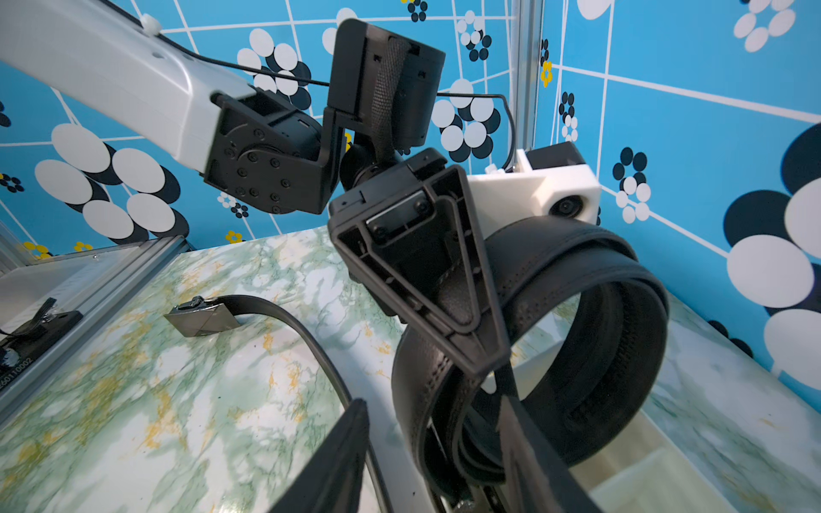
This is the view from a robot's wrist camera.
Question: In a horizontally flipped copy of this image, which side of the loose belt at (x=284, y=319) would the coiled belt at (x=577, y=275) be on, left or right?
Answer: left

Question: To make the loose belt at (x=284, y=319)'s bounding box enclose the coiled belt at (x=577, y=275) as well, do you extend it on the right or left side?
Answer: right

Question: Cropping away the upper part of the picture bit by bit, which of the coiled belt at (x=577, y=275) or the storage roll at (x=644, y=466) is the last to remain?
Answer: the storage roll

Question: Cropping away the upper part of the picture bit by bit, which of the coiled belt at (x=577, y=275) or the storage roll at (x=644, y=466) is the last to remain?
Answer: the storage roll

